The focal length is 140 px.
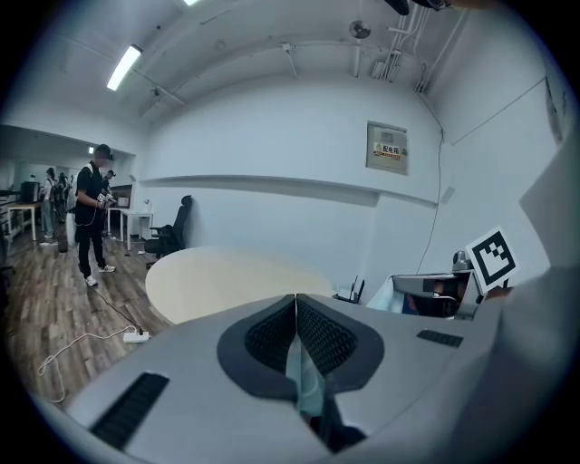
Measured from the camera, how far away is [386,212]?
46.29 inches

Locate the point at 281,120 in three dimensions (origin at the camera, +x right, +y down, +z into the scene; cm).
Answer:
(-11.7, -122.9, 130.5)

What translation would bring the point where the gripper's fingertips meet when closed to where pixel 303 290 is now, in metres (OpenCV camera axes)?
(0.047, 0.238, 0.514)

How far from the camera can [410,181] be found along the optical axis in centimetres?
106.5

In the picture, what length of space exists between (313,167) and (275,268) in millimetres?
1010

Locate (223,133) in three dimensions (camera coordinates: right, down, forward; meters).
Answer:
(-0.898, -1.266, 1.475)

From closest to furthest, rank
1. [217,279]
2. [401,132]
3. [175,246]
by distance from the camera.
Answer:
[217,279]
[401,132]
[175,246]

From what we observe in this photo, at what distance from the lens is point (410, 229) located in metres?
1.122

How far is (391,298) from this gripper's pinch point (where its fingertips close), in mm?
190

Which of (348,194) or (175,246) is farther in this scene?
(175,246)

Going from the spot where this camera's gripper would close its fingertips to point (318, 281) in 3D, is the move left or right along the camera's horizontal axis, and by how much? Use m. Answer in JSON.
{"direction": "right", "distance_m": 0.146}

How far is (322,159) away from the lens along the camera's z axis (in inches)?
48.92

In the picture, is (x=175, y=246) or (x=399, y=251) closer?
(x=399, y=251)

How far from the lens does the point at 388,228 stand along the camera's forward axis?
118.0cm

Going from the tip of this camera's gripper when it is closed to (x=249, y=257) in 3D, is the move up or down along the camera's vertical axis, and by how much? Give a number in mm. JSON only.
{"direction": "down", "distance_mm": 146}

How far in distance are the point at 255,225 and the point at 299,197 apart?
2.017 feet

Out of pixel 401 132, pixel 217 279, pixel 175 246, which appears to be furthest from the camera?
pixel 175 246

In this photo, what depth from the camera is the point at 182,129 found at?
65.22 inches

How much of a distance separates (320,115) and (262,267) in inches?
62.95

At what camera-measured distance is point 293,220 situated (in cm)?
149.4

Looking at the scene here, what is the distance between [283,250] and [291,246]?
0.344 feet

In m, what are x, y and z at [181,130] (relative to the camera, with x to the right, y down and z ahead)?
(-1.898, -1.725, 1.663)

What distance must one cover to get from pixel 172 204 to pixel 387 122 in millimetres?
3288

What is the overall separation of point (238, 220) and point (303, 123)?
1.349 metres

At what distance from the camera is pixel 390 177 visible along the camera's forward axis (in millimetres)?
1111

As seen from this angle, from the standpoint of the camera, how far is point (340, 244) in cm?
139.9

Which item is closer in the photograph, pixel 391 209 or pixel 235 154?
pixel 391 209
